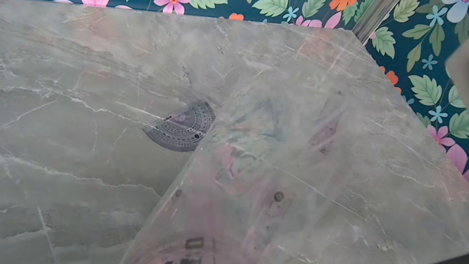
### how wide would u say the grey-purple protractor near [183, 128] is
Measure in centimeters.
5.4 centimeters.

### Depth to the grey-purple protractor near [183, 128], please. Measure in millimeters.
367 millimeters.

